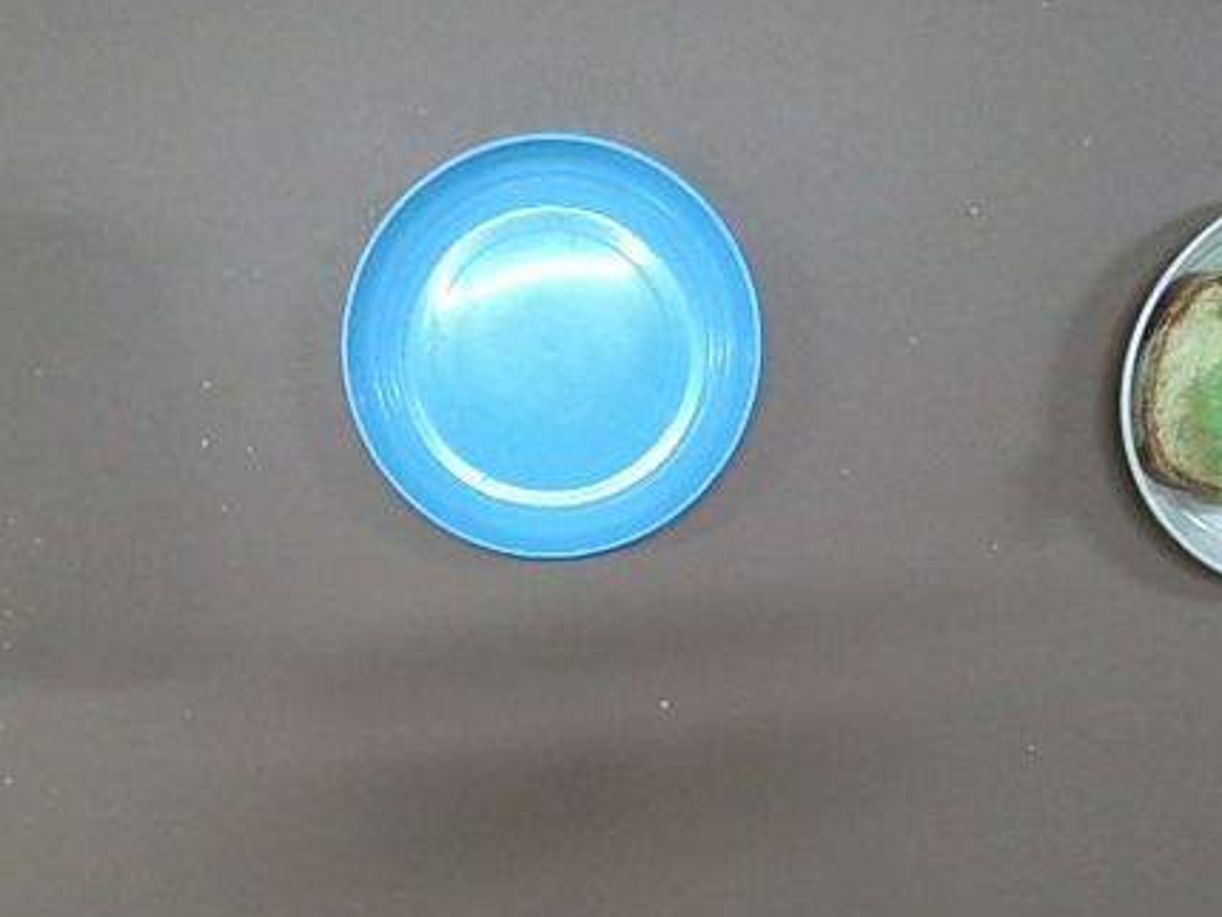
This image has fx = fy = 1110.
**Question:** How wide is the blue plate, so I know how far to open the claw? No need to be exact.
**Answer:** 199mm

**Question:** Compute the depth of the blue plate in camera coordinates. No need to be exact.
**Answer:** 539mm

